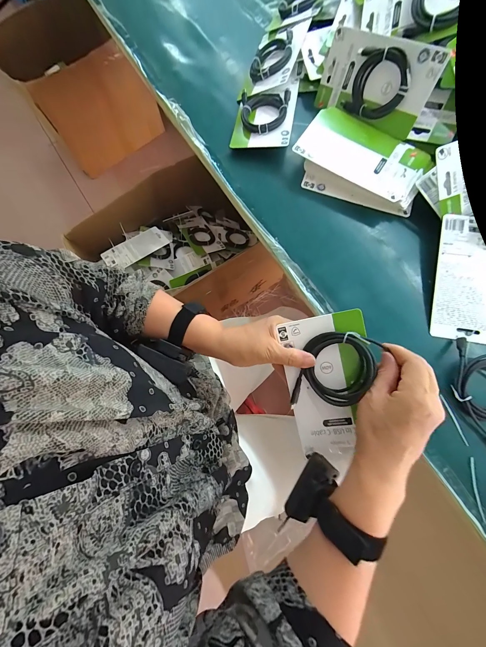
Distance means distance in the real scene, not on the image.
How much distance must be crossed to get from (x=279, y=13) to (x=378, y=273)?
59.0cm

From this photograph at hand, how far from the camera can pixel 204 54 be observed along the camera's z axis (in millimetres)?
505

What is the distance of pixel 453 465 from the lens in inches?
12.82

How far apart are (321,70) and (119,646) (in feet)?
2.434

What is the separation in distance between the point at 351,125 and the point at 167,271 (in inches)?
21.78

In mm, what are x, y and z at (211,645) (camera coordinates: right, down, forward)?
(-28, 284, 227)

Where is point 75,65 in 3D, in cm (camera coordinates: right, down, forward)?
(-62.7, -96.7, 96.3)

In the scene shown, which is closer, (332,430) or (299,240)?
(332,430)

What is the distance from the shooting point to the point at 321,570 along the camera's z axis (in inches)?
9.22

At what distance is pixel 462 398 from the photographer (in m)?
0.333

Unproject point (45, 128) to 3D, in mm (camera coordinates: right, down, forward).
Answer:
(-922, -910, 1198)

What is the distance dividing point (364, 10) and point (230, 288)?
1.981 feet

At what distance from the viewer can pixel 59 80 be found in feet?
3.213

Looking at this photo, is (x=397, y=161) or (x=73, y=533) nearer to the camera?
(x=73, y=533)

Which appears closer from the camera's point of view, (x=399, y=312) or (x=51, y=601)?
(x=51, y=601)

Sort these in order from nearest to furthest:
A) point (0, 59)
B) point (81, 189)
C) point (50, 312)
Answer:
point (50, 312) < point (0, 59) < point (81, 189)

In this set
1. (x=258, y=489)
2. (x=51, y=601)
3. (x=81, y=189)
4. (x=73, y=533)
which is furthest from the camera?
(x=81, y=189)

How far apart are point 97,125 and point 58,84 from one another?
21.8cm

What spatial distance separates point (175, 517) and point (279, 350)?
183 mm

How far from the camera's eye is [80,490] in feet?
0.507

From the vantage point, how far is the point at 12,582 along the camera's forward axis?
122 millimetres

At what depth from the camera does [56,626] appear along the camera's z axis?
0.408 feet

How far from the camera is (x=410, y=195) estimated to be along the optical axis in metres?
0.398
